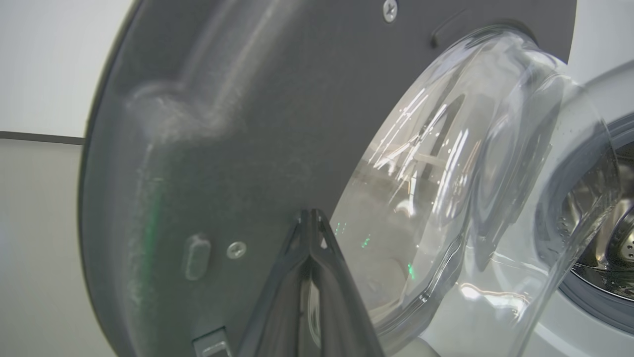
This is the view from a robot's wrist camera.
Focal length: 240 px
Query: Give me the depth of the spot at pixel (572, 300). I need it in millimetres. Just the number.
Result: 353
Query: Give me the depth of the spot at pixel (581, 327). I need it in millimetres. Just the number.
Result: 345
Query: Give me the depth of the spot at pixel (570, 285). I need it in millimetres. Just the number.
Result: 354
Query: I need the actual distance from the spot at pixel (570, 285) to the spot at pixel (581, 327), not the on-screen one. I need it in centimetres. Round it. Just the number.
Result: 7
